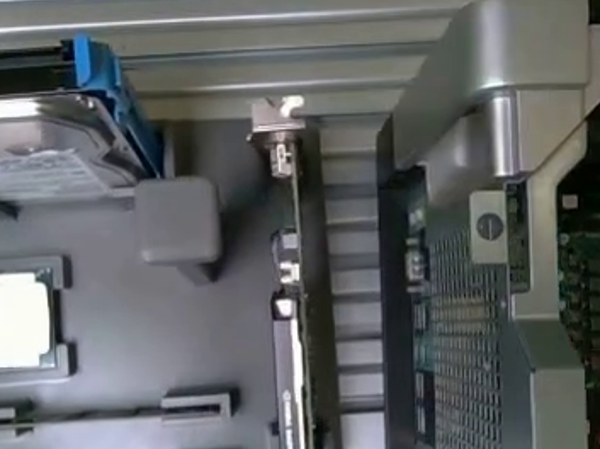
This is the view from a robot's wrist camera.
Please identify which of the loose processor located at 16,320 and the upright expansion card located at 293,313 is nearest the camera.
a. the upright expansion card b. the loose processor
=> a
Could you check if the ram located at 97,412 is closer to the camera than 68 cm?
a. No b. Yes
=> b
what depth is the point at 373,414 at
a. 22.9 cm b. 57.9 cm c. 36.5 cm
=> c
